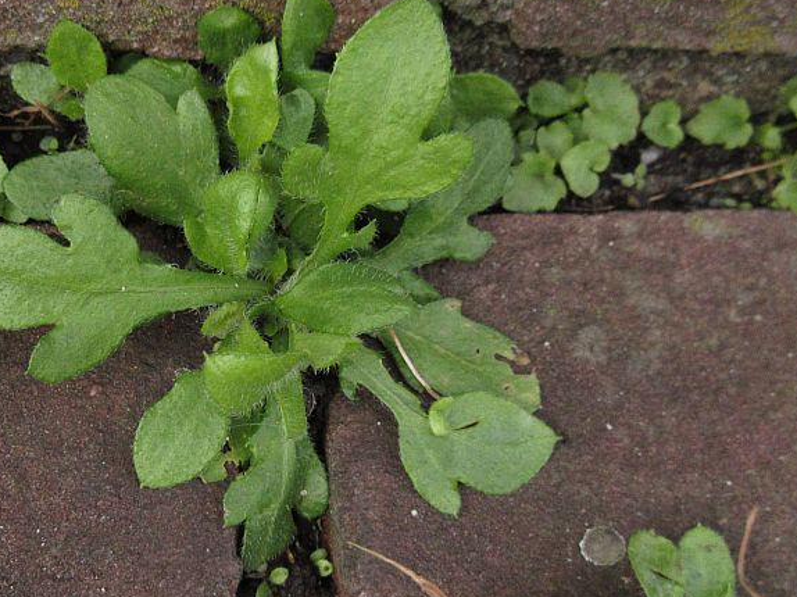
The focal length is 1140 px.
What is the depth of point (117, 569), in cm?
14.5
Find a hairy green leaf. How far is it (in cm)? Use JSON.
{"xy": [77, 285], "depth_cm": 13.0}
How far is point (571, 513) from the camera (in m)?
0.152
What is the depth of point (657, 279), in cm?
15.9
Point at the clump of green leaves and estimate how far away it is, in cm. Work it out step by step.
Location: (278, 254)
Edge pixels: (53, 104), (553, 435)
Apparent size = √((553 - 53)² + (435 - 104)²) = 600 px
Actual size ≈ 7.1 cm
Depth = focal length × actual size / apparent size = 1140 × 7.1 / 600 = 13.5 cm
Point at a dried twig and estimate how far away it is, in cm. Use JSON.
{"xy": [756, 592], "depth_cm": 15.3}
